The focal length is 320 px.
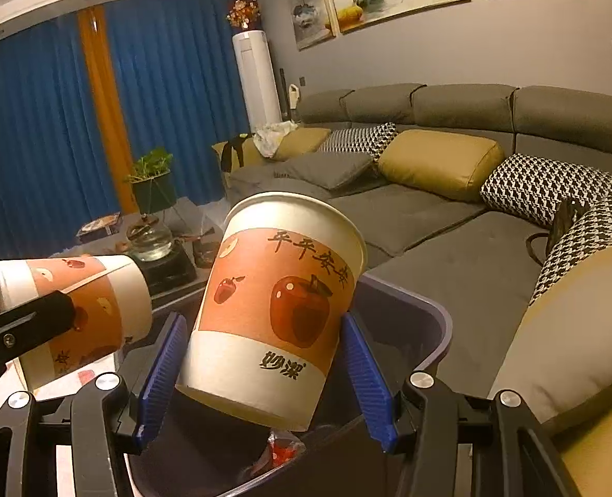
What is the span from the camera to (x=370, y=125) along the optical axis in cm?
203.5

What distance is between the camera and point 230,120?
3132 millimetres

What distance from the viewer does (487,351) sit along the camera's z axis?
0.53m

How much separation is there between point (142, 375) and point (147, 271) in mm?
927

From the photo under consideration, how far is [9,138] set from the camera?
193.2 cm

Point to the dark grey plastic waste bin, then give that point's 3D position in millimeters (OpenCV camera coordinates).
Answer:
[430, 332], at (93, 61, 219)

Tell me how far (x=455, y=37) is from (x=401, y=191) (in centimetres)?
99.0

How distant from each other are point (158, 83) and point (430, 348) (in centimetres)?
331.6

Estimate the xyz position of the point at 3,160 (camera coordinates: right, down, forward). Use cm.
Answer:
(-285.7, -84.8, 195.6)

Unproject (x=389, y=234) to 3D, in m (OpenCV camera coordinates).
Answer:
(0.303, -0.050, 1.143)

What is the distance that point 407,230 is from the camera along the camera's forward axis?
3.704 feet

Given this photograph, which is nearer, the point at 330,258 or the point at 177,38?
the point at 330,258

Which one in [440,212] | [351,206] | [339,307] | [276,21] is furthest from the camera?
[276,21]

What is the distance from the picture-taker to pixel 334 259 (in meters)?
0.12

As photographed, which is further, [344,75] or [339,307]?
[344,75]

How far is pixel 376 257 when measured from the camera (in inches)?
44.76

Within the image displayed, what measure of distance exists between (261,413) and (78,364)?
0.321 feet

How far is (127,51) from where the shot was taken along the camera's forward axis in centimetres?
234.7
